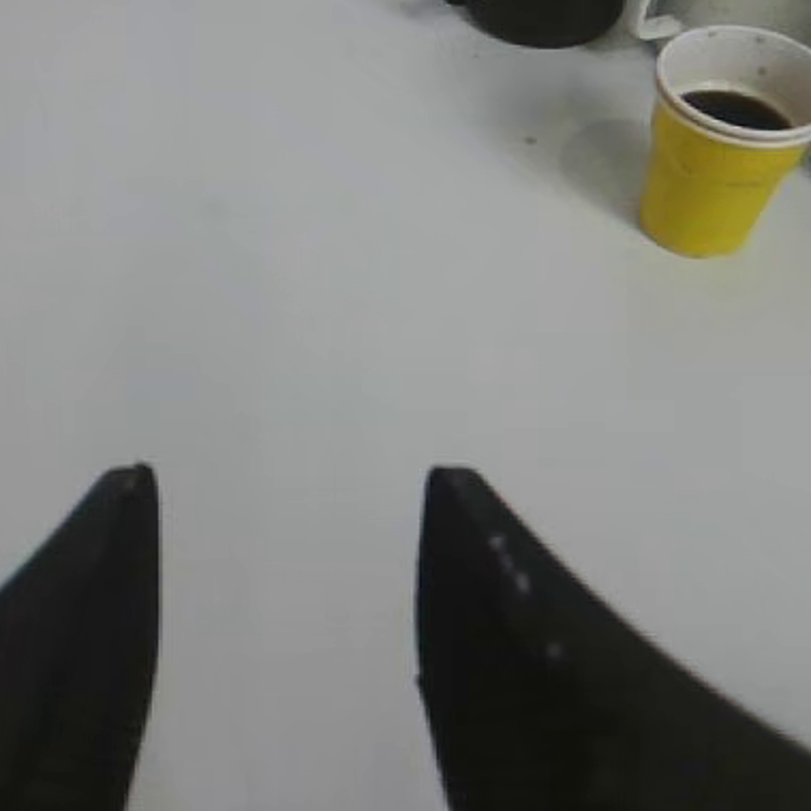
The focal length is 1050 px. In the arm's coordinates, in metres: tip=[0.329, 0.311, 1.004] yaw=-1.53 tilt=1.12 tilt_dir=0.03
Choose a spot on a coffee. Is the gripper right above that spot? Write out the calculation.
Coffee: pixel (741, 110)
Where the gripper would land: below the picture
Error right in the picture ≈ 0.208 m
Error up in the picture ≈ 0.310 m
Picture right, in the arm's axes = (cos(yaw), sin(yaw)) = (cos(-1.53), sin(-1.53)) = (0.041, -0.999)
Picture up, in the arm's axes = (-sin(yaw), cos(yaw)) = (0.999, 0.041)
Move = error right * picture right + error up * picture up = 0.208 * (0.041, -0.999) + 0.310 * (0.999, 0.041) = (0.318, -0.195) m
Goal = tip + move = (0.329, 0.311) + (0.318, -0.195) = (0.647, 0.116) m
Length of the move = sqrt(0.318^2 + (-0.195)^2) = 0.373 m
Lined up (within 0.02 m)? 0.373 >= 0.02, so no
